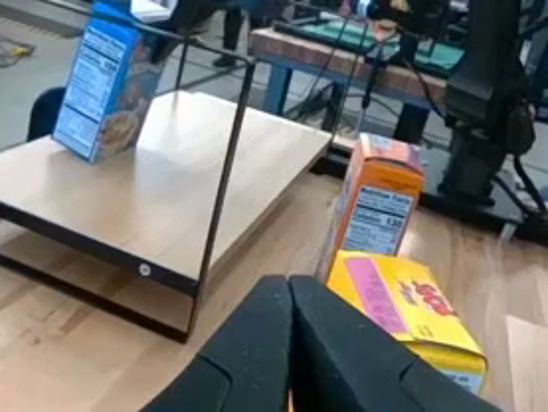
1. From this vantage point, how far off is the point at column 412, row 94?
175.7 centimetres.
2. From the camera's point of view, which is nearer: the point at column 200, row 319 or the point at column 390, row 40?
The point at column 200, row 319 is closer to the camera.
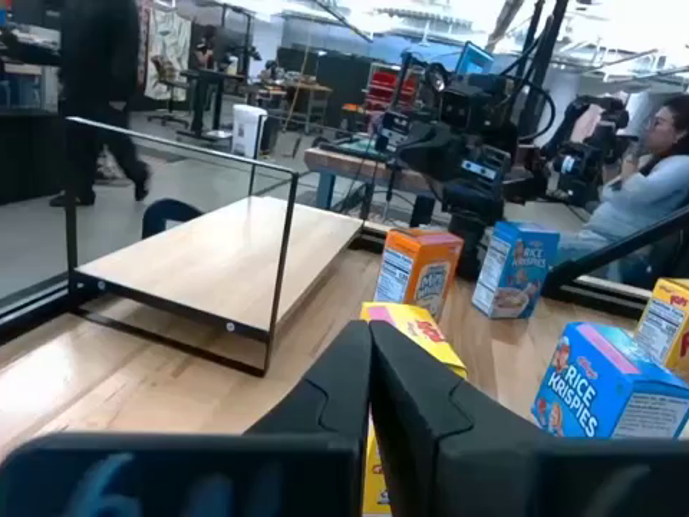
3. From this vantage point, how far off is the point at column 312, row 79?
375.9 centimetres.
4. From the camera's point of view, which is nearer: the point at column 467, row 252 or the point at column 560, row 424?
The point at column 560, row 424 is closer to the camera.
